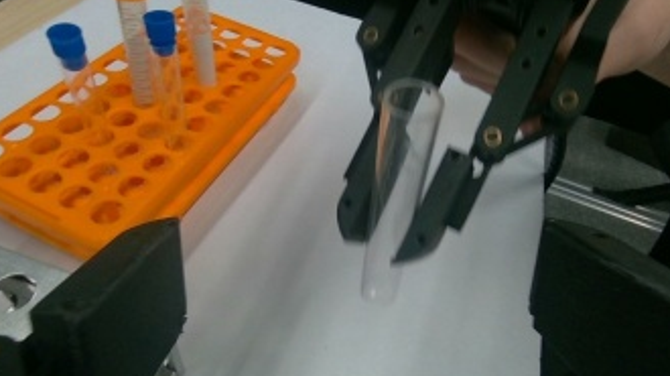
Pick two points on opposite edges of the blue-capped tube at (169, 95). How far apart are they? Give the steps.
True span: about 8.4 cm
Edge pixels: (158, 10), (177, 147)
Span in the image = sqrt((177 - 158)^2 + (147 - 10)^2) = 138 px
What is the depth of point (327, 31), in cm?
48.9
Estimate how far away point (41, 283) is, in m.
0.190
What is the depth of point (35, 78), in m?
0.381
